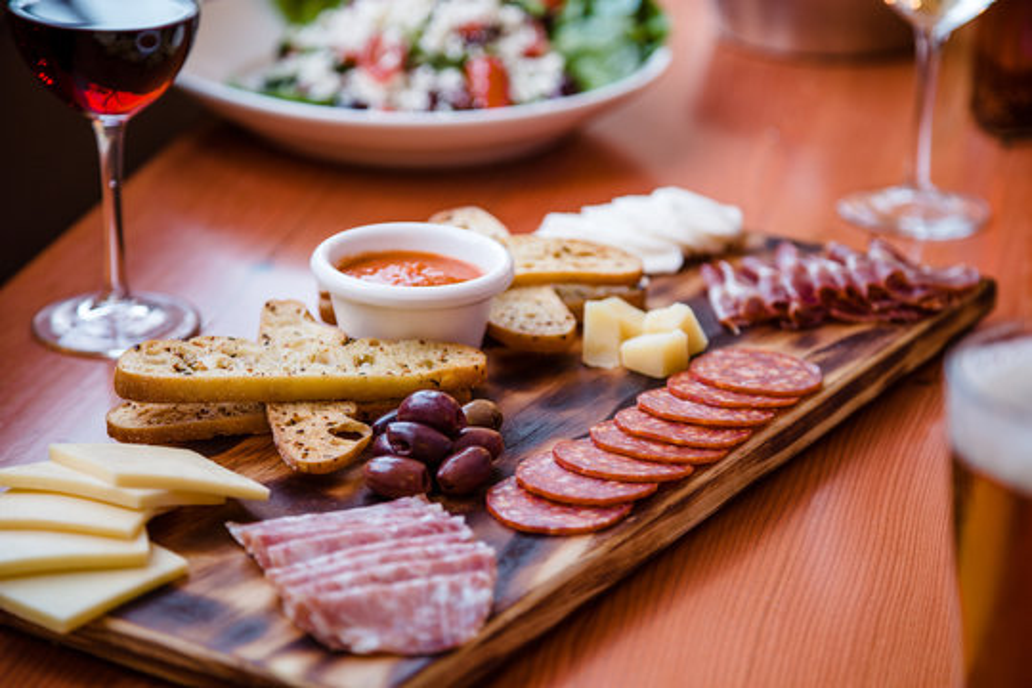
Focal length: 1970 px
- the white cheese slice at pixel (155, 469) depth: 65.4 centimetres
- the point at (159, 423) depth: 71.6 centimetres
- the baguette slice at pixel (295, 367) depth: 73.1 centimetres
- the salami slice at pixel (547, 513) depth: 67.1 centimetres
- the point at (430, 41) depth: 107.2 centimetres
